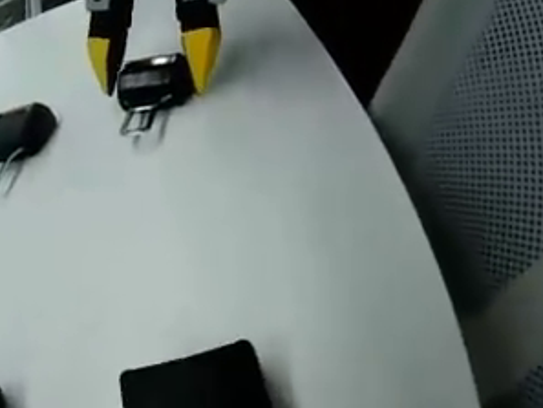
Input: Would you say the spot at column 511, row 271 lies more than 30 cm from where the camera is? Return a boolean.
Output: false
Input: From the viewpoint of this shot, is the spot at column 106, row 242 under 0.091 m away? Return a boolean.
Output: false
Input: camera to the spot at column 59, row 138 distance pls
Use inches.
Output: 10.1 in
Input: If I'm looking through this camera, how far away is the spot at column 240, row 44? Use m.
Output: 0.323 m
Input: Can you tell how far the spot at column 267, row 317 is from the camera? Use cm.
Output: 16.2 cm
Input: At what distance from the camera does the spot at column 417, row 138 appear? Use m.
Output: 0.227 m
